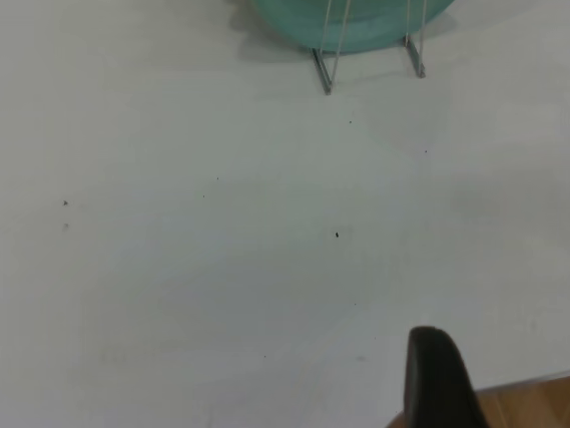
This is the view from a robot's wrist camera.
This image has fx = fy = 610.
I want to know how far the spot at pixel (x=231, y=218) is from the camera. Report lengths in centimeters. 48 centimeters
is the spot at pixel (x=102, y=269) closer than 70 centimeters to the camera yes
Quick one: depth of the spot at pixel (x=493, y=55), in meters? 0.55 meters
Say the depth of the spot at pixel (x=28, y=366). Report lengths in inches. 17 inches
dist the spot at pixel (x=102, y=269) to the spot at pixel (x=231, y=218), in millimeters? 103 millimeters
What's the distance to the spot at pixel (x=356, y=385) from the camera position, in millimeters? 400 millimeters
